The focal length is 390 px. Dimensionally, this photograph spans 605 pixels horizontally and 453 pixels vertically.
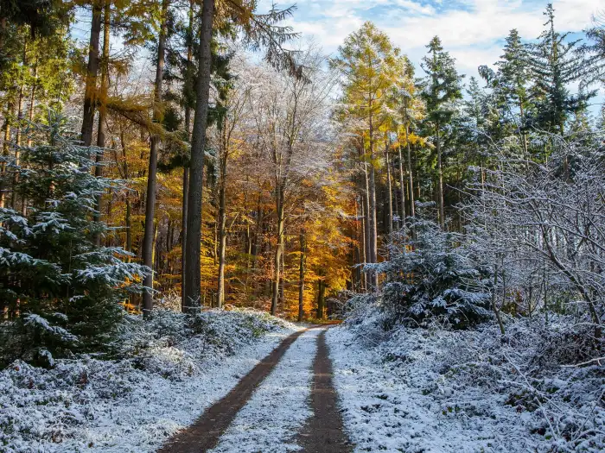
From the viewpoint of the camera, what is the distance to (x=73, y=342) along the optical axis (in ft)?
24.7

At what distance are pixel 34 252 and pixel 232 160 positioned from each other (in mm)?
17060

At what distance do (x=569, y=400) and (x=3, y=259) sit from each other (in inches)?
356

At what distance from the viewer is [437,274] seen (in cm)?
1195

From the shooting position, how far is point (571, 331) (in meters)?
5.98

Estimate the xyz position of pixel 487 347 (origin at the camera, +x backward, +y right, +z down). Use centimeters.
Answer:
(-802, 382, 251)

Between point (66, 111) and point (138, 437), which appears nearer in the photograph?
point (138, 437)

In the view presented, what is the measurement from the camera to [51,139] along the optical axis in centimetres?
838

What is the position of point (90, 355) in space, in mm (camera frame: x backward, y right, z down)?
(-7691, -4212, 2574)

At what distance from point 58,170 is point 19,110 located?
1010 cm

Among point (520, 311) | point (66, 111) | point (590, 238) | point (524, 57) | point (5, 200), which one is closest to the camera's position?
point (590, 238)

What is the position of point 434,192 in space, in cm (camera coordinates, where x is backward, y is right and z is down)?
(-3988, 1357, -347)

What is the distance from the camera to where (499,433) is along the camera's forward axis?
4.91 metres

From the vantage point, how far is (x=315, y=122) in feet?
77.2

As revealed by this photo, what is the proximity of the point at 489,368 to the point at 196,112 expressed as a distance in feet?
33.3

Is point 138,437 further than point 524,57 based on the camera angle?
No

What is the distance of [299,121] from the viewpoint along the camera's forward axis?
23.2 metres

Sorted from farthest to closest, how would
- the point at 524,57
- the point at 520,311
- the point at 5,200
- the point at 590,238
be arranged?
1. the point at 524,57
2. the point at 5,200
3. the point at 520,311
4. the point at 590,238

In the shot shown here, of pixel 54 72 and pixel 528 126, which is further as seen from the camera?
pixel 528 126

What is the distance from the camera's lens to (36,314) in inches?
277

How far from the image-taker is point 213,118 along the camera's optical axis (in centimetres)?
1747

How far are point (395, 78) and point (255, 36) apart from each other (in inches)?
463

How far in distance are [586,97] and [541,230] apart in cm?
2316
